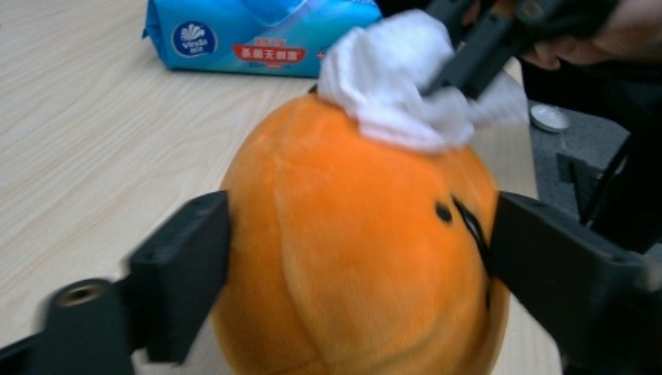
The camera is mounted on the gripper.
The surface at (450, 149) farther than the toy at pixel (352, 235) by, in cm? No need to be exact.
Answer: Approx. 2cm.
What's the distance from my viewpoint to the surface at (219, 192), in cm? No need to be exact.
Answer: Approx. 9cm.
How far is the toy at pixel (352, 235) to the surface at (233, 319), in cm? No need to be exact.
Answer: Approx. 4cm.
